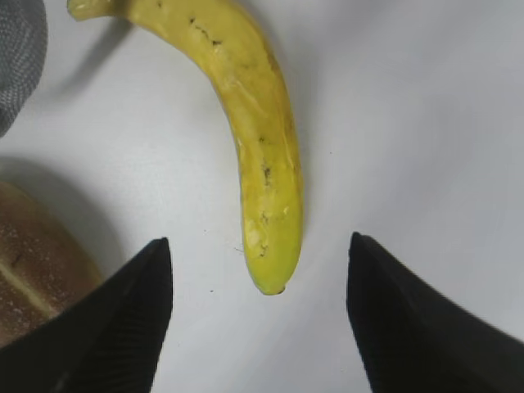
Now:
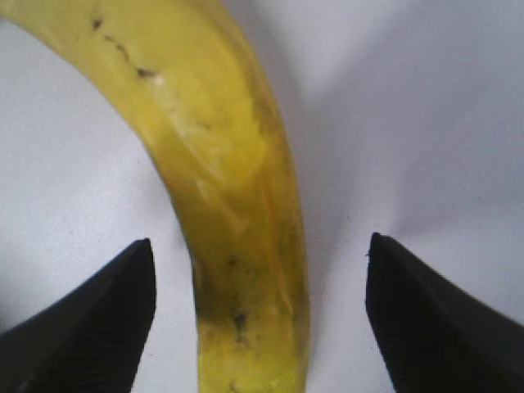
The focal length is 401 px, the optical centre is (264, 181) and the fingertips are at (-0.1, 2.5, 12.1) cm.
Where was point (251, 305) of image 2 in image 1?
[272, 163]
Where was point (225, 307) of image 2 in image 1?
[259, 165]
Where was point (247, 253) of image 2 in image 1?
[269, 133]
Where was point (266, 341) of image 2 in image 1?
[281, 184]
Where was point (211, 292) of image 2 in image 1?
[250, 158]
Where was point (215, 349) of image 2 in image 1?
[253, 194]
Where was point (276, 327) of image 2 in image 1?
[285, 175]
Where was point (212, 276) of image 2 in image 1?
[250, 148]
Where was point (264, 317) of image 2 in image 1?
[279, 169]
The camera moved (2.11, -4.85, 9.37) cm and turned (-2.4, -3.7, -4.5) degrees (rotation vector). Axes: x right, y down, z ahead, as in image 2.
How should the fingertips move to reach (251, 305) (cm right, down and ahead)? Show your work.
Match in image 1: (272, 163)
Lens distortion: small
With the camera's turn undone = (272, 163) rotated by (2.4, 3.7, 4.5) degrees = (300, 148)
Parallax in y = 148 − 305 = -157 px
Pixels from centre = 148 − 181 = -33 px
Depth = (focal length × move down − pixels from centre × move ahead) ÷ parallax = (401 × (-4.85) − (-33) × 9.37) ÷ (-157) = (-1944.85 − (-309.21)) ÷ (-157) = -1635.64 ÷ (-157) = 10.4 cm
Right of the camera = (x − centre x) × depth ÷ focal length = (251 − 264) × 10.4 ÷ 401 = -0.3 cm
Down from the camera = (y − centre y) × depth ÷ focal length = (305 − 181) × 10.4 ÷ 401 = 3.2 cm
Offset = (right, down, depth) − fingertips = (-0.3, 3.2, 10.4) − (-0.1, 2.5, 12.1) = (-0.2, 0.7, -1.7) cm
Between the fingers? yes
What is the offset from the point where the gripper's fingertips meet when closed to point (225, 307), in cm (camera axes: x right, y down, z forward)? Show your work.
Match in image 1: (259, 165)
Lens distortion: small
With the camera's turn undone = (259, 165) rotated by (2.4, 3.7, 4.5) degrees = (287, 149)
Parallax in y = 149 − 307 = -158 px
Pixels from centre = 149 − 181 = -32 px
Depth = (focal length × move down − pixels from centre × move ahead) ÷ parallax = (401 × (-4.85) − (-32) × 9.37) ÷ (-158) = (-1944.85 − (-299.84)) ÷ (-158) = -1645.01 ÷ (-158) = 10.4 cm
Right of the camera = (x − centre x) × depth ÷ focal length = (225 − 264) × 10.4 ÷ 401 = -1.0 cm
Down from the camera = (y − centre y) × depth ÷ focal length = (307 − 181) × 10.4 ÷ 401 = 3.3 cm
Offset = (right, down, depth) − fingertips = (-1.0, 3.3, 10.4) − (-0.1, 2.5, 12.1) = (-0.9, 0.8, -1.7) cm
Between the fingers? yes
